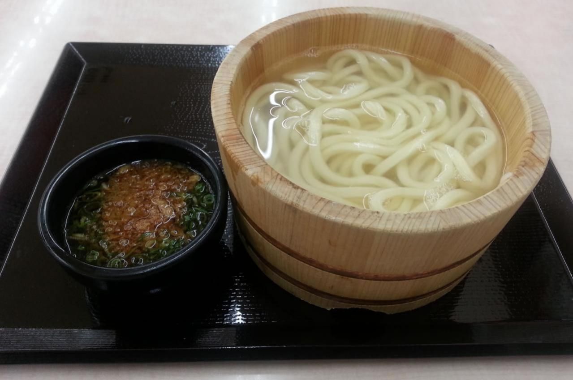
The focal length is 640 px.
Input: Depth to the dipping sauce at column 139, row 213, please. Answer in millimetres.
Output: 441 millimetres
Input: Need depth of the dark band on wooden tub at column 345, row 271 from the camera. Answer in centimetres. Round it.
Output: 40 centimetres
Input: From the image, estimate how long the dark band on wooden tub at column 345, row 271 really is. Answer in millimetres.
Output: 156 millimetres
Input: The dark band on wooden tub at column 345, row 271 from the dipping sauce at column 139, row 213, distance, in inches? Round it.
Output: 6 inches
